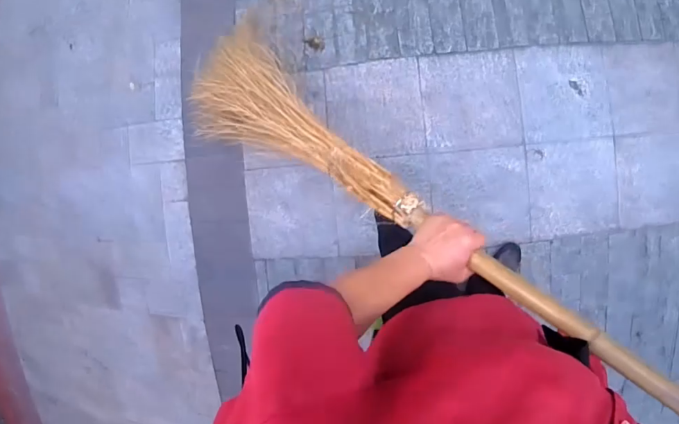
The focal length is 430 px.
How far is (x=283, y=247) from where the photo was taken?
1.442 metres

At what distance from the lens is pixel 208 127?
41.50 inches

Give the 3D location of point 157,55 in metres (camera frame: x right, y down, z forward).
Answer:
(-0.725, -0.593, 1.489)

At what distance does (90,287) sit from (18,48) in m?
1.365

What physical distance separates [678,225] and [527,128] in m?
0.658

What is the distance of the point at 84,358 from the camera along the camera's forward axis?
1.823 meters

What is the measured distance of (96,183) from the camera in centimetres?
161.4

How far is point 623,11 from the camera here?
1057 mm

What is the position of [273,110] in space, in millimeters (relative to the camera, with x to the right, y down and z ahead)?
(-138, -208, 862)

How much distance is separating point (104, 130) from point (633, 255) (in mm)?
2037

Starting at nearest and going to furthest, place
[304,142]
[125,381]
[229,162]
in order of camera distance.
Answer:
1. [304,142]
2. [229,162]
3. [125,381]

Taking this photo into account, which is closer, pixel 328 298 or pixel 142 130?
pixel 328 298

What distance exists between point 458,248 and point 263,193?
978 millimetres

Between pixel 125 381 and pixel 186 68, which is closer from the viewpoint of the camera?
pixel 186 68

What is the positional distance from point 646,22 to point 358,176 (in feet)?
3.903

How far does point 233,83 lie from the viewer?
970 millimetres

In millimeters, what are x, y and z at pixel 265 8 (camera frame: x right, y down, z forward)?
(-262, -697, 1346)

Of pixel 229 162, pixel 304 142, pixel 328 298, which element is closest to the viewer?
pixel 328 298

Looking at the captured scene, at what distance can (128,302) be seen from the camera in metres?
1.663

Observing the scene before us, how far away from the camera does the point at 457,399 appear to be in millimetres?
243

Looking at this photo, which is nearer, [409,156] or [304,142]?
[304,142]

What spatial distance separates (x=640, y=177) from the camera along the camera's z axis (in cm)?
112.8

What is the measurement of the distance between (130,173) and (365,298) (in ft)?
4.595
